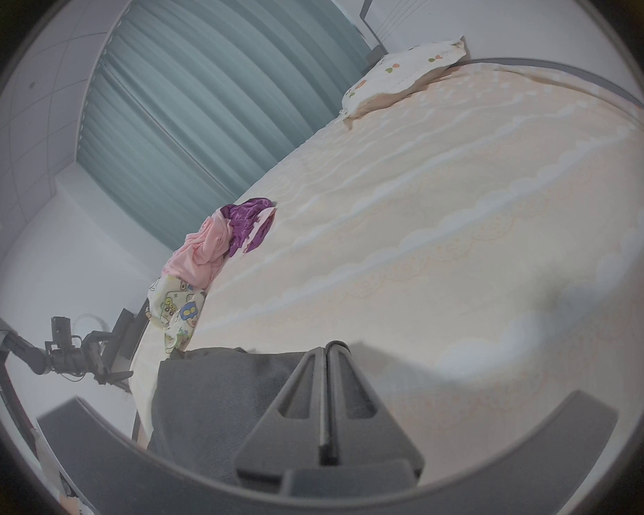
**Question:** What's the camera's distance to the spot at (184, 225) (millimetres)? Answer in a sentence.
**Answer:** The depth of the spot at (184, 225) is 1950 mm.

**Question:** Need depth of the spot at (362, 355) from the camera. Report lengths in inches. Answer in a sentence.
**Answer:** The camera sees the spot at (362, 355) at a depth of 3.6 in.

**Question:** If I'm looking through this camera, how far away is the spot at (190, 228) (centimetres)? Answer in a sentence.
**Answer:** The spot at (190, 228) appears at a camera distance of 198.2 cm.

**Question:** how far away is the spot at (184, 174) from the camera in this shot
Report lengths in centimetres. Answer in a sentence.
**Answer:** Along the camera's viewing axis, the spot at (184, 174) is 146.2 cm out.

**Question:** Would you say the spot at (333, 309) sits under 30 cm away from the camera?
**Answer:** Yes

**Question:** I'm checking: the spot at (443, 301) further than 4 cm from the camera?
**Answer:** Yes

